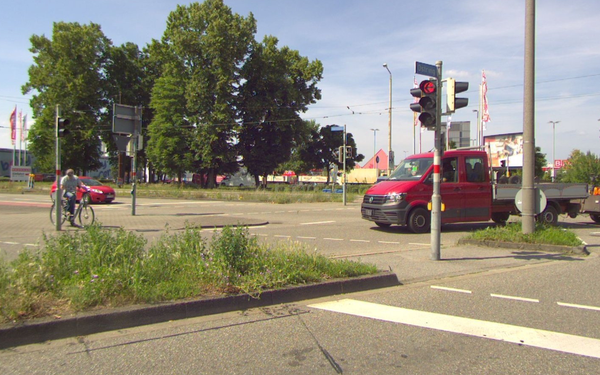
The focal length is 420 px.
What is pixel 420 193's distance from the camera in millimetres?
11906

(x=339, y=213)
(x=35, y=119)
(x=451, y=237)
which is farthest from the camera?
(x=35, y=119)

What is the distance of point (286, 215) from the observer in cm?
1620

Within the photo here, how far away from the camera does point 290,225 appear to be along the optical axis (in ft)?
42.4

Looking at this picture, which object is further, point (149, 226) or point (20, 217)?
point (20, 217)

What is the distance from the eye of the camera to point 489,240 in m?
9.31

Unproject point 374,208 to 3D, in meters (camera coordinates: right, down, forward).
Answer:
(2.24, 0.60, 12.94)

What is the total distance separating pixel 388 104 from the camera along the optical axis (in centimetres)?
3765

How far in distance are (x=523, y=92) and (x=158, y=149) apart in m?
43.5

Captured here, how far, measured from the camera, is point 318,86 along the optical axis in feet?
175

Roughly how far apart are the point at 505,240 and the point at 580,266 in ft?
6.55

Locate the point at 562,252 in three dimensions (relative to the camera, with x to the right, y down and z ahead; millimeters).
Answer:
(5024, 1190, 8505)

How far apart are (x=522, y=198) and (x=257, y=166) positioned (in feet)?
142

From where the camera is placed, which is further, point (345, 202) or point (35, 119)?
point (35, 119)

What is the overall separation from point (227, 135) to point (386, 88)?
19418 mm

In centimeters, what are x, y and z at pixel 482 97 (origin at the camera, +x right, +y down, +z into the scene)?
(2009, -964, 4741)

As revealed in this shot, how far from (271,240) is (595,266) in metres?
5.94

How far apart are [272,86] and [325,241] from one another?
4226 centimetres

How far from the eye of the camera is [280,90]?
4989 cm

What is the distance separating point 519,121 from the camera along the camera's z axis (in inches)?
361

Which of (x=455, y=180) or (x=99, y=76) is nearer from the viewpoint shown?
(x=455, y=180)

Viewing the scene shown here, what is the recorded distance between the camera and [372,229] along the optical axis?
39.2 feet

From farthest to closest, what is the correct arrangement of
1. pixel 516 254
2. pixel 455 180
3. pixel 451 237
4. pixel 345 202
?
pixel 345 202 → pixel 455 180 → pixel 451 237 → pixel 516 254
